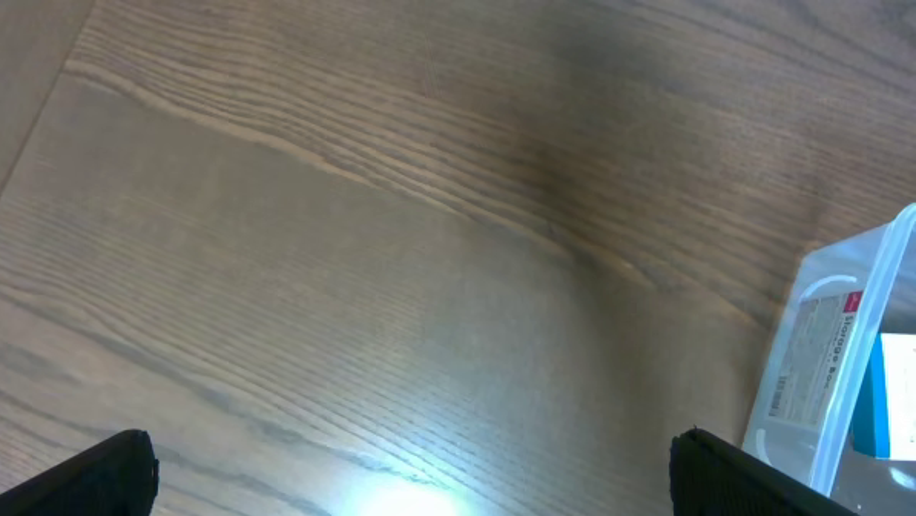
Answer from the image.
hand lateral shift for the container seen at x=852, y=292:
25 cm right
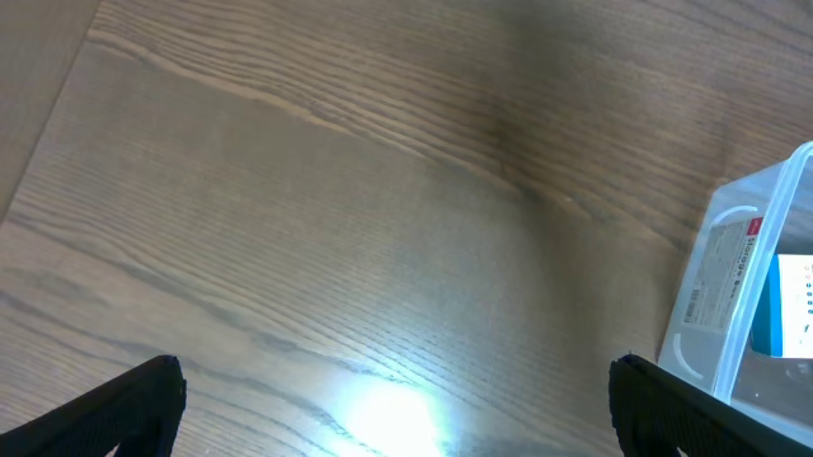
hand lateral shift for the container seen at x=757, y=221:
24 cm right
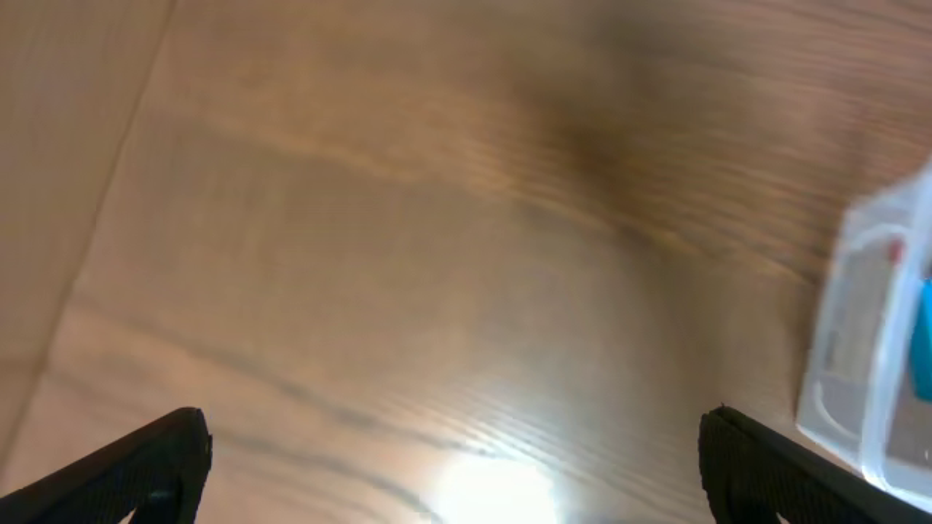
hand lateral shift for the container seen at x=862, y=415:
20 cm right
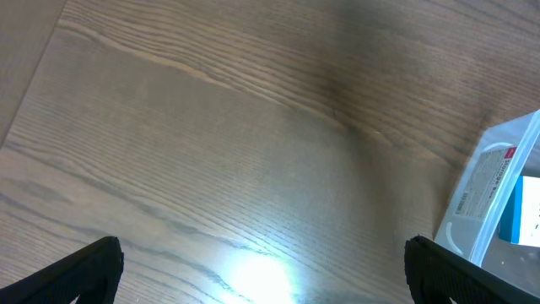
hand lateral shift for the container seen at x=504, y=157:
23 cm right
